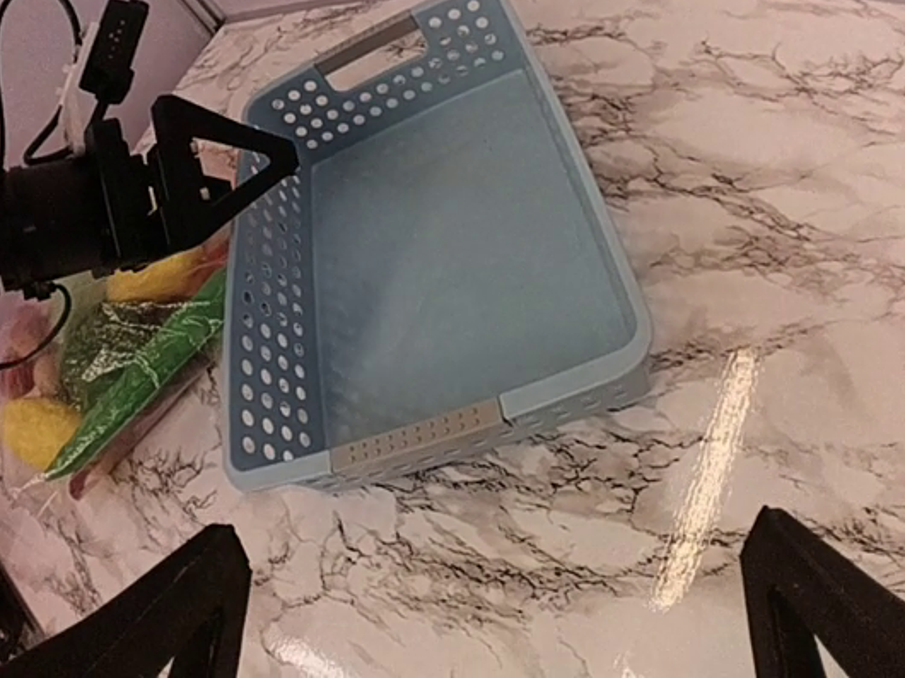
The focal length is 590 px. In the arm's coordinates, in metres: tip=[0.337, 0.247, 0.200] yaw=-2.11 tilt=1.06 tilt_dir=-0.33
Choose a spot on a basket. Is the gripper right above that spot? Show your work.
Basket: pixel (436, 306)
Spot straight below the gripper: (634, 572)
Error right in the picture ≈ -0.104 m
Error up in the picture ≈ 0.162 m
Picture right, in the arm's axes = (cos(yaw), sin(yaw)) = (cos(-2.11), sin(-2.11)) = (-0.513, -0.858)
Picture up, in the arm's axes = (-sin(yaw), cos(yaw)) = (0.858, -0.513)
Move = error right × picture right + error up × picture up = -0.104 × (-0.513, -0.858) + 0.162 × (0.858, -0.513) = (0.192, 0.006) m
New position = tip + move = (0.337, 0.247) + (0.192, 0.006) = (0.529, 0.253) m
Distance to move = √(0.192² + 0.006²) = 0.192 m
Lined up (within 0.02 m)? 0.192 ≥ 0.02, so no
